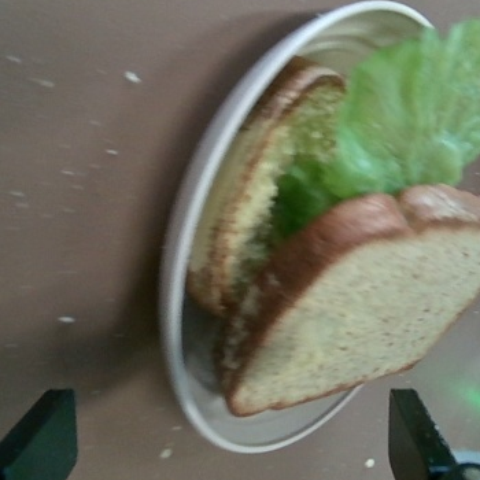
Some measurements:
how should the end effector move to reach the brown speckled top slice near (375, 290), relative to itself
(A) left by 0.05 m, then up by 0.03 m, then forward by 0.02 m
(B) right by 0.05 m, then up by 0.03 m, then forward by 0.02 m
(C) right by 0.05 m, then down by 0.03 m, then forward by 0.02 m
(D) left by 0.05 m, then down by 0.03 m, then forward by 0.02 m
B
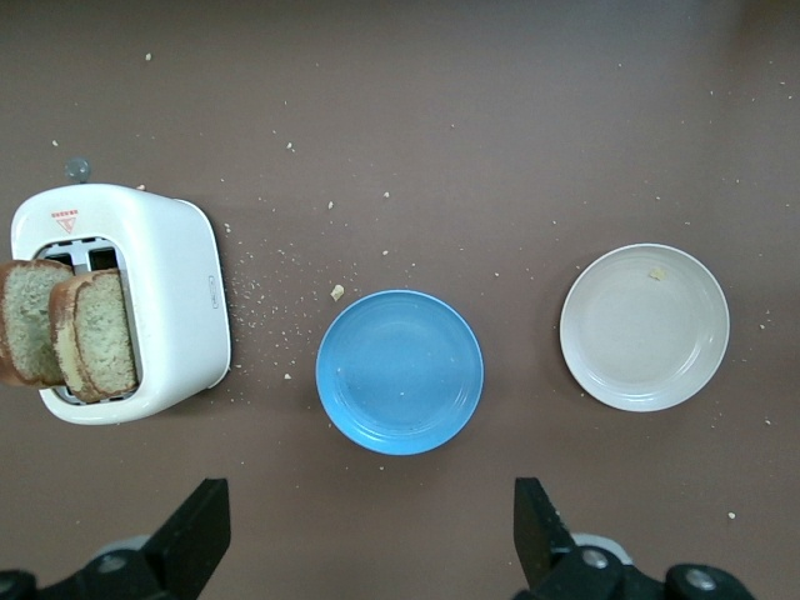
how should the end effector move to reach the white toaster near (175, 295), relative to itself
(A) left by 0.21 m, then down by 0.05 m, then forward by 0.31 m
(B) right by 0.21 m, then up by 0.05 m, then forward by 0.31 m
(C) right by 0.21 m, then down by 0.05 m, then forward by 0.31 m
(D) left by 0.21 m, then up by 0.05 m, then forward by 0.31 m
D
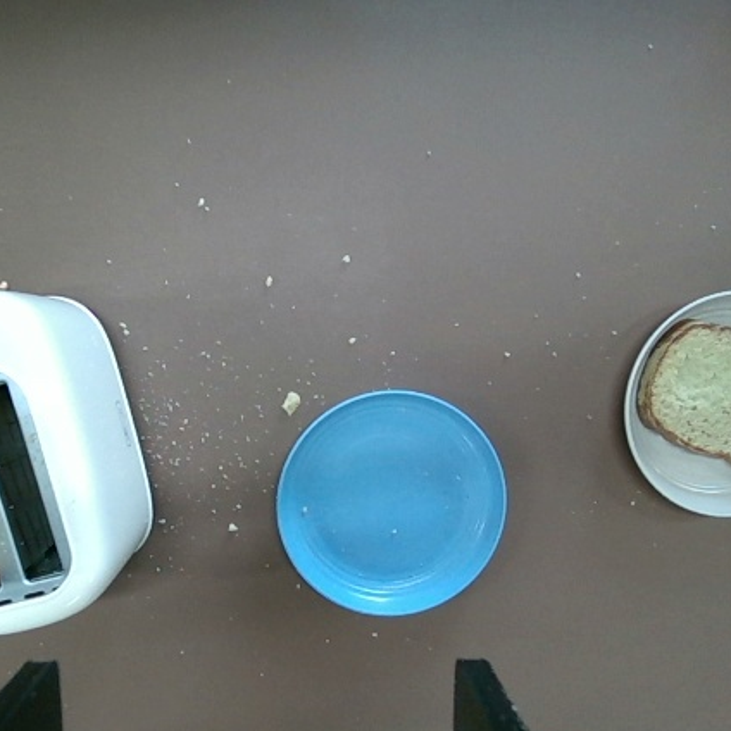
how should the end effector move to reach the white toaster near (73, 397), relative to itself
(A) right by 0.14 m, then up by 0.05 m, then forward by 0.27 m
(B) left by 0.14 m, then up by 0.05 m, then forward by 0.27 m
(C) right by 0.14 m, then down by 0.05 m, then forward by 0.27 m
(D) left by 0.14 m, then down by 0.05 m, then forward by 0.27 m
B
